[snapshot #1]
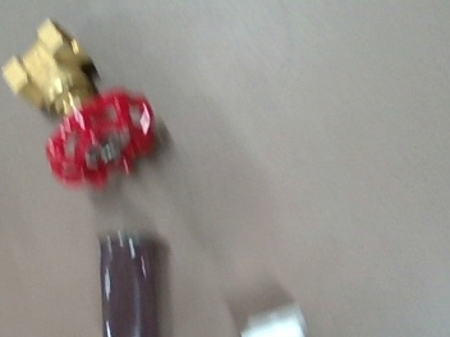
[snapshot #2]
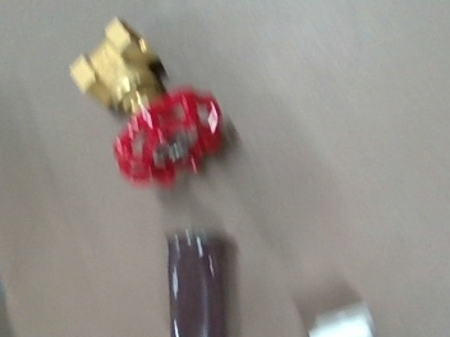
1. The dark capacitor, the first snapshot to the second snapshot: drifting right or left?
Right
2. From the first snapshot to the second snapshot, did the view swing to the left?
Yes
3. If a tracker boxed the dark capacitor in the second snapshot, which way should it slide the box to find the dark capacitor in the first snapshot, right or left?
Left
